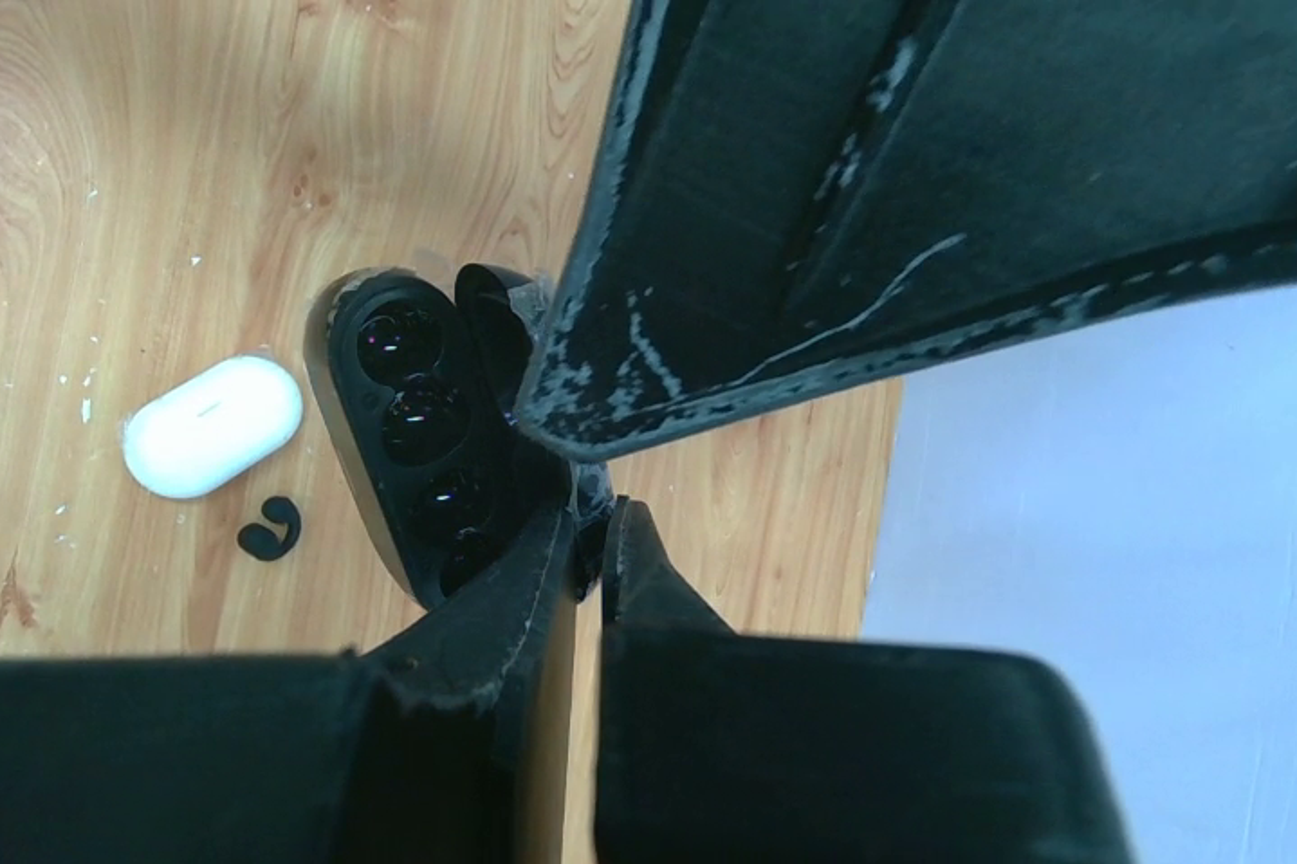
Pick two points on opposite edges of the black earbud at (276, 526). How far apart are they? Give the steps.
Actual size ≈ 2.6 cm
Edge pixels: (252, 555), (294, 506)
Apparent size = √((294 − 252)² + (555 − 506)²) = 65 px
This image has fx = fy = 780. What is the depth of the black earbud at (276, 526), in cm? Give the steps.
Depth = focal length × actual size / apparent size = 780 × 2.6 / 65 = 31.2 cm
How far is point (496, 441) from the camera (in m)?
0.131
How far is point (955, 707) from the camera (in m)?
0.032
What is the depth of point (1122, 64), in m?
0.063
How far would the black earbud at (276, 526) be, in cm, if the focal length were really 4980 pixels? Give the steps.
Depth = focal length × actual size / apparent size = 4980 × 2.6 / 65 = 199.2 cm
